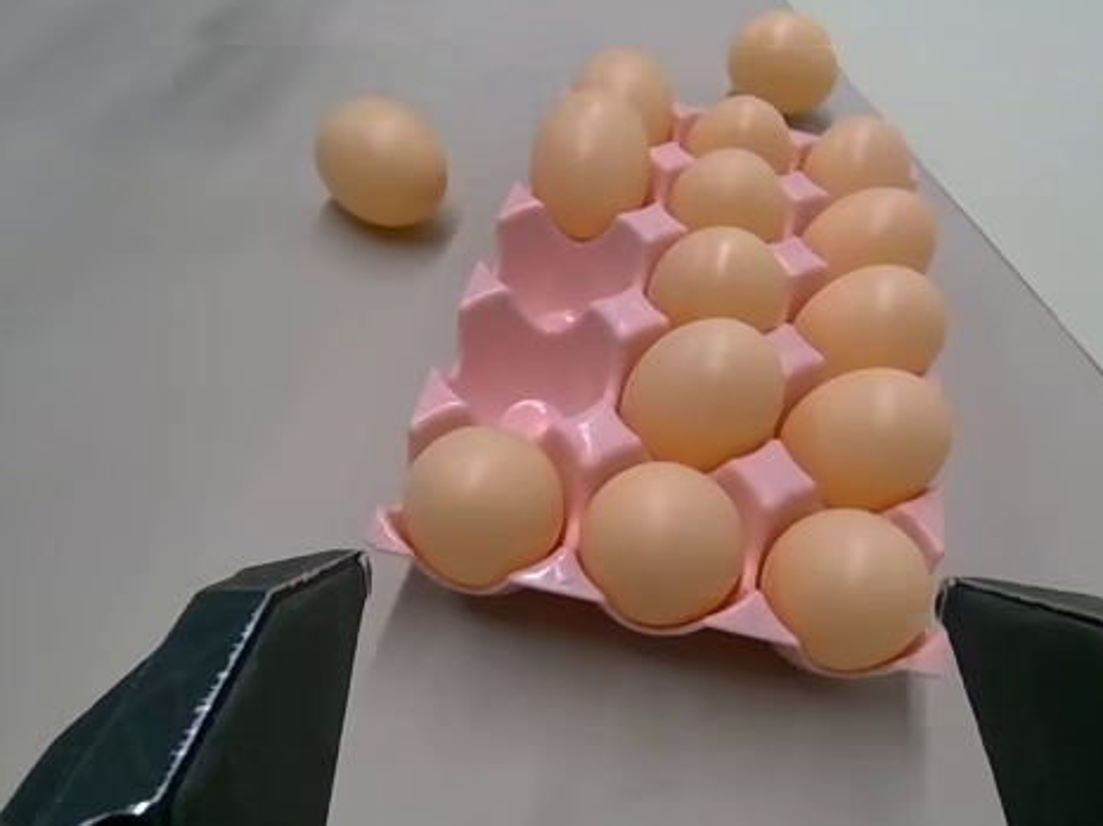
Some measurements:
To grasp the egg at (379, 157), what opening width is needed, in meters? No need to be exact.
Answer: 0.04 m.
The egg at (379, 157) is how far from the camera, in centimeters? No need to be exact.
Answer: 30 cm.
